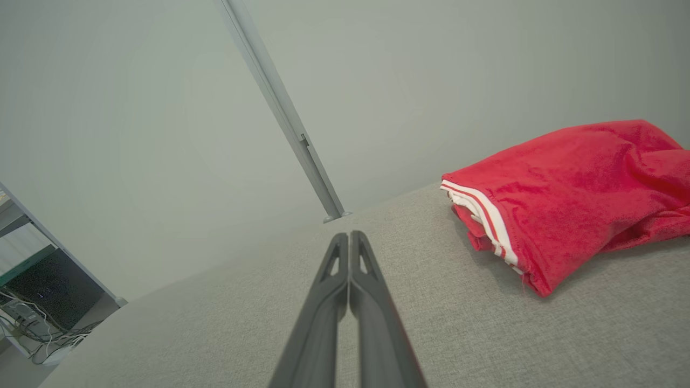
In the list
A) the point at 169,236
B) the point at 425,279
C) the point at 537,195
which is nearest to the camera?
the point at 537,195

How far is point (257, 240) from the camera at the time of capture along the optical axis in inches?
36.01

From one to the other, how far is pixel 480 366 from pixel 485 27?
69.8cm

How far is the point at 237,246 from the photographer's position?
3.065ft

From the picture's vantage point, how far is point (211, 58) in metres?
0.668

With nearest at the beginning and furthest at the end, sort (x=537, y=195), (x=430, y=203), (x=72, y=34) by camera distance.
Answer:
(x=537, y=195), (x=430, y=203), (x=72, y=34)

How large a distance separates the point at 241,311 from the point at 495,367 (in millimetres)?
306

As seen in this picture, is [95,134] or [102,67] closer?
[102,67]

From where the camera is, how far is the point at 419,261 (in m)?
0.306

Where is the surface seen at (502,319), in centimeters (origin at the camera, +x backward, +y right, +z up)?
(-21.3, 12.9, -8.5)

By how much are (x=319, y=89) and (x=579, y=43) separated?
61.5 cm

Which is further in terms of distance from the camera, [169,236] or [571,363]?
[169,236]

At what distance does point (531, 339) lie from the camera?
0.193 metres

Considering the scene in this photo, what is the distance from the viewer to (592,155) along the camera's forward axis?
9.31 inches

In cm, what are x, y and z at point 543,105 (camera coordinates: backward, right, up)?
(-64.9, 49.9, 27.3)

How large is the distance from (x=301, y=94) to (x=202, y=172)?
0.391 meters

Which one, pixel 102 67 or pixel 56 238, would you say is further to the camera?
pixel 56 238

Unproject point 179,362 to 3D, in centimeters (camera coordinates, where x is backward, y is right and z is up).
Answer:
(-32.8, -20.5, -18.6)

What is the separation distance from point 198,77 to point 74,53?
0.344 meters

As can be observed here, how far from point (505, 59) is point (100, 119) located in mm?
1100

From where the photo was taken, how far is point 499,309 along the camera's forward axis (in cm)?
22.1

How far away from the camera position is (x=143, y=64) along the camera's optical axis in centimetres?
68.0

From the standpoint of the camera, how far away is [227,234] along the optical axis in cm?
91.3
